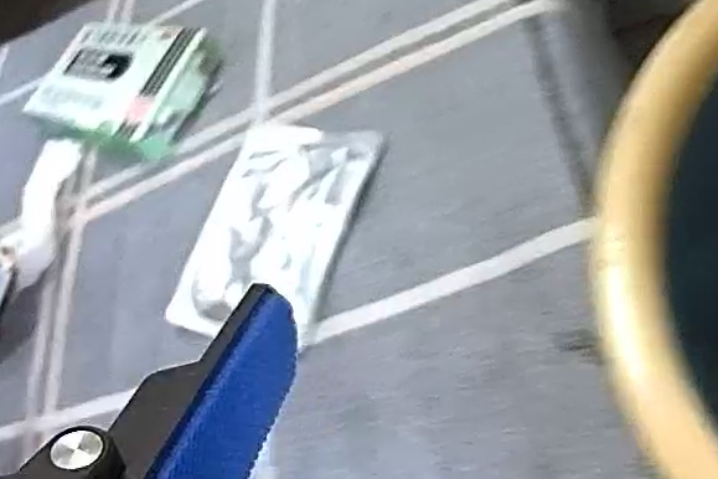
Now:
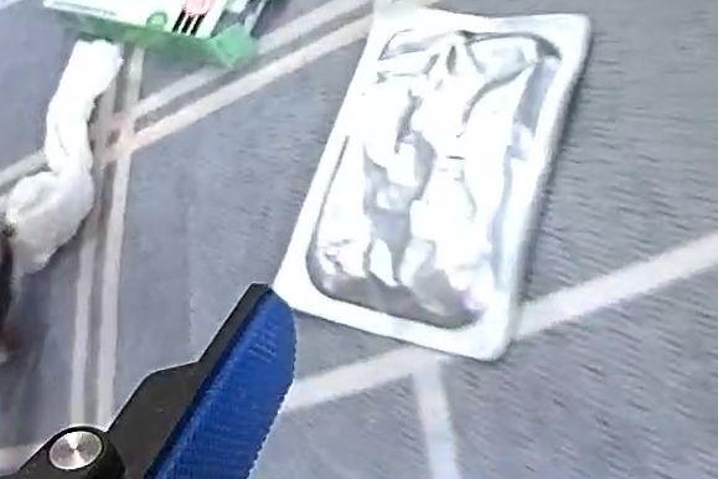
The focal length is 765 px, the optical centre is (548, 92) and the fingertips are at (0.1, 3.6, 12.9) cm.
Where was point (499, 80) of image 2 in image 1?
[318, 175]
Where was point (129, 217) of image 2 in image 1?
[79, 268]
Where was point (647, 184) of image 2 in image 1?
[403, 245]
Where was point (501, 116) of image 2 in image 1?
[316, 199]
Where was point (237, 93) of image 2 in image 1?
[159, 182]
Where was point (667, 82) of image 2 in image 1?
[427, 177]
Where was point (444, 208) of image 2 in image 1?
[273, 259]
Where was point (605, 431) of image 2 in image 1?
[357, 404]
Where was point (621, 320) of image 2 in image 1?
[375, 333]
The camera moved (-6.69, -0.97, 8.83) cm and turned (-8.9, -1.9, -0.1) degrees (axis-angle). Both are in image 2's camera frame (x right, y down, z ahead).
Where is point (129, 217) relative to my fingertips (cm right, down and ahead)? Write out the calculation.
In image 1: (79, 268)
Lens distortion: too large to triangulate
Depth by eye ≈ 23.4 cm
Right of the camera ≈ -14.5 cm
Down from the camera ≈ 4.4 cm
From the fingertips = (right, down, depth) − fingertips = (-14.5, 4.4, 23.4) − (0.1, 3.6, 12.9) = (-14.6, 0.8, 10.5) cm
Would the fingertips close on that exact spot? no
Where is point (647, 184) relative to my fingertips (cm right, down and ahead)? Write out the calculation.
In image 1: (403, 245)
Lens distortion: small
Without the rotation = (403, 245) rotated by (8.9, 1.9, 0.1) degrees = (431, 123)
Shift in x = 431 − 647 = -216 px
Pixels from centre = 431 − 548 = -117 px
Depth = (focal length × move right − pixels from centre × move ahead) ÷ shift = (765 × (-6.69) − (-117) × 8.83) ÷ (-216) = (-5117.85 − (-1033.11)) ÷ (-216) = -4084.74 ÷ (-216) = 18.9 cm
Right of the camera = (x − centre x) × depth ÷ focal length = (647 − 548) × 18.9 ÷ 765 = 2.4 cm
Down from the camera = (y − centre y) × depth ÷ focal length = (184 − 92) × 18.9 ÷ 765 = 2.3 cm
From the fingertips = (right, down, depth) − fingertips = (2.4, 2.3, 18.9) − (0.1, 3.6, 12.9) = (2.3, -1.3, 6.0) cm
Would the fingertips close on that exact spot? no
